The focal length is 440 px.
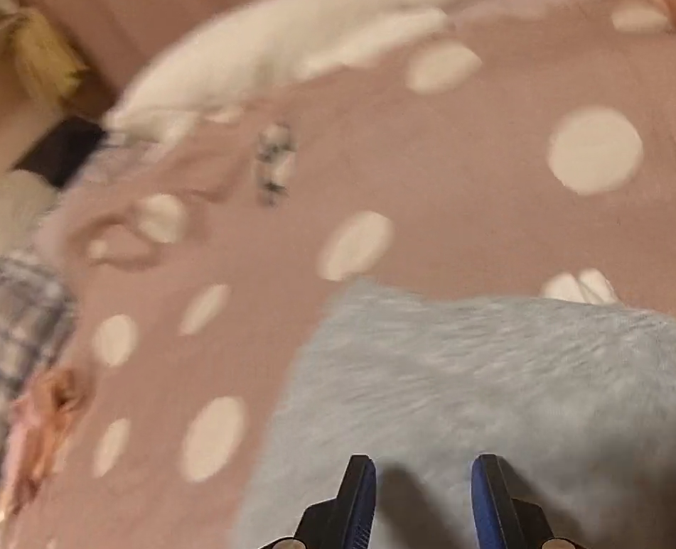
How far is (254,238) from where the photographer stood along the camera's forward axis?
0.491 m

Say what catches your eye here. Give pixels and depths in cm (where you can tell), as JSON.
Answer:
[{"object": "white goose plush", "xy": [344, 35], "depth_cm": 57.1}, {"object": "grey garment", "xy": [519, 381]}]

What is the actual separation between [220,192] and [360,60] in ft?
0.768

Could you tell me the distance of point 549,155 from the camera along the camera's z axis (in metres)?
0.278

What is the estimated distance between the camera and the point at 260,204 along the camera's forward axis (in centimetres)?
50.6

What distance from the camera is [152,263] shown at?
23.34 inches

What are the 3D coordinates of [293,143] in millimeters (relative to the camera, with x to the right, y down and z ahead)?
(-54, -146, 476)

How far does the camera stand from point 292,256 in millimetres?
427

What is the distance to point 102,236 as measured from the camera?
657mm

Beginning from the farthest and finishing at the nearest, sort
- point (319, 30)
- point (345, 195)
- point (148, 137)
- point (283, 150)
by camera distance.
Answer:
point (148, 137)
point (319, 30)
point (283, 150)
point (345, 195)

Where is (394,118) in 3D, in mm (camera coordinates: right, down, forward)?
(46, -147, 389)

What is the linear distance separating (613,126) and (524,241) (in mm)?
111

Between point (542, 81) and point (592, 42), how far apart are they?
0.209 feet

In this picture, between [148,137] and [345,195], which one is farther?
[148,137]

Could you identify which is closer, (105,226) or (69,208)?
(105,226)

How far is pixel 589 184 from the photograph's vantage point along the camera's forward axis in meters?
0.249

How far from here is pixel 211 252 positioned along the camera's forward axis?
1.783 ft

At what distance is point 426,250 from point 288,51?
424 mm
